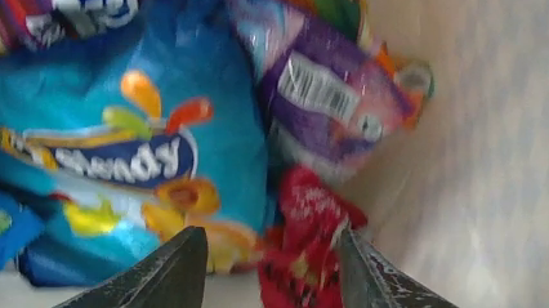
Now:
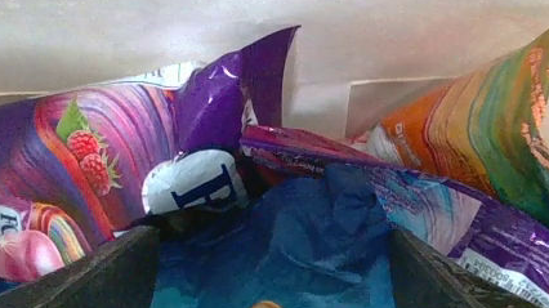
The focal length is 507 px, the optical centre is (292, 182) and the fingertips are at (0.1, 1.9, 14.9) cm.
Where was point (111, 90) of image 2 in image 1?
out of view
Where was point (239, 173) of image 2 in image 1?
out of view
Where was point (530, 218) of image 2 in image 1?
[335, 29]
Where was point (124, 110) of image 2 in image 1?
out of view
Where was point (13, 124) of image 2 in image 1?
out of view
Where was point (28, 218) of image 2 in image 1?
out of view
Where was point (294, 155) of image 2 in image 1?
out of view
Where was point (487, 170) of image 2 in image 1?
out of view
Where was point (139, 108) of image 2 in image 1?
out of view
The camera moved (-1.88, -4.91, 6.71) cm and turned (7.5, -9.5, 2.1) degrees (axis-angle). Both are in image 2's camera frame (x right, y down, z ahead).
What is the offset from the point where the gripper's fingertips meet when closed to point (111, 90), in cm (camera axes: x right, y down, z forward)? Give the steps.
Match in image 1: out of view, so can't triangulate
Estimated depth ≈ 16.1 cm
Right of the camera = (x − centre x) × depth / focal length = (111 − 292) × 16.1 / 507 = -5.7 cm
Down from the camera = (y − centre y) × depth / focal length = (90 − 182) × 16.1 / 507 = -2.9 cm
From the fingertips = (right, down, depth) − fingertips = (-5.7, -2.9, 16.1) − (0.1, 1.9, 14.9) = (-5.8, -4.8, 1.2) cm
Between the fingers? no
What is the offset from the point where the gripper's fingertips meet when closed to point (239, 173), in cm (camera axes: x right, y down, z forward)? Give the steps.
Match in image 1: out of view, so can't triangulate
Estimated depth ≈ 16.7 cm
Right of the camera = (x − centre x) × depth / focal length = (239 − 292) × 16.7 / 507 = -1.7 cm
Down from the camera = (y − centre y) × depth / focal length = (173 − 182) × 16.7 / 507 = -0.3 cm
From the fingertips = (right, down, depth) − fingertips = (-1.7, -0.3, 16.7) − (0.1, 1.9, 14.9) = (-1.8, -2.2, 1.8) cm
Between the fingers? no
